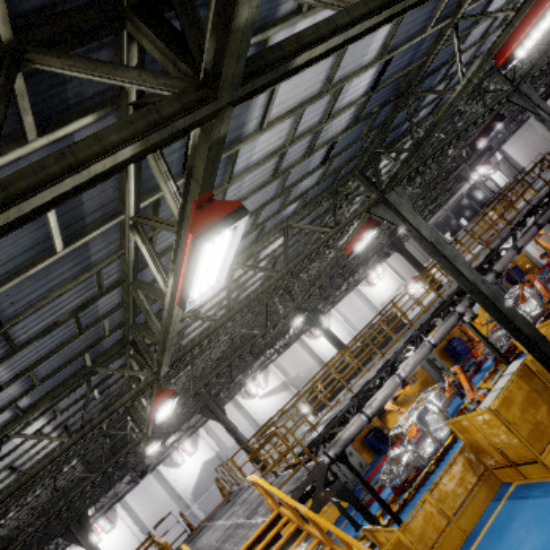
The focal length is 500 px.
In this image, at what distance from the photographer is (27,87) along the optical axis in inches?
148

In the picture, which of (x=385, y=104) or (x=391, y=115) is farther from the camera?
(x=391, y=115)

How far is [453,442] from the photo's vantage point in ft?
65.6

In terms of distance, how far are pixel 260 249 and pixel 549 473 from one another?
9.21 m

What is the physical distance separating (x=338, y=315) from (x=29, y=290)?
4160 centimetres

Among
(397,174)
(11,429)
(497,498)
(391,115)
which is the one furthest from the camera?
(497,498)

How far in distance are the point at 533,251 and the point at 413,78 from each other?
26.2 meters

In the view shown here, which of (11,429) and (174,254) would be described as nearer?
(174,254)

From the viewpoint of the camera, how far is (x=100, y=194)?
18.3 ft

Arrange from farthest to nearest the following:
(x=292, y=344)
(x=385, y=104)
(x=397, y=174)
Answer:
(x=292, y=344) > (x=397, y=174) > (x=385, y=104)

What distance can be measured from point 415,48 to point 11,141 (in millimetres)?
8202

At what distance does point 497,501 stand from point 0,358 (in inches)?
512

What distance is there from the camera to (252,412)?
133 ft

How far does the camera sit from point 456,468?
14177 mm

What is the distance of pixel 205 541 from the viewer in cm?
1657

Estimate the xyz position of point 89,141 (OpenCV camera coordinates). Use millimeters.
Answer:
(-1143, -814, 3080)

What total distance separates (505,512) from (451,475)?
5.14 ft

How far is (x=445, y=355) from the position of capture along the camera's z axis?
102 feet

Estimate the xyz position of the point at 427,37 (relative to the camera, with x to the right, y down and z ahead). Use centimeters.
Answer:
(292, -455, 988)

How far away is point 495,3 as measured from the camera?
1166cm

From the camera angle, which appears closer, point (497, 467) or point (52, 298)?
point (52, 298)

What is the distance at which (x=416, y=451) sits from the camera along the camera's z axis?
18944mm

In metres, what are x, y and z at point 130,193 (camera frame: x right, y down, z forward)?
(-1.65, -0.91, 5.68)
